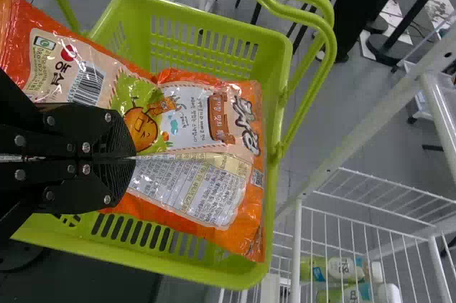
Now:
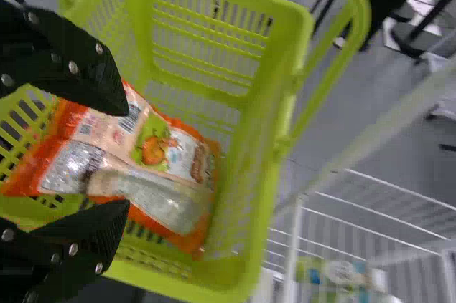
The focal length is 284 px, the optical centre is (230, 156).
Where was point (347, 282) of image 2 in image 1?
[347, 276]
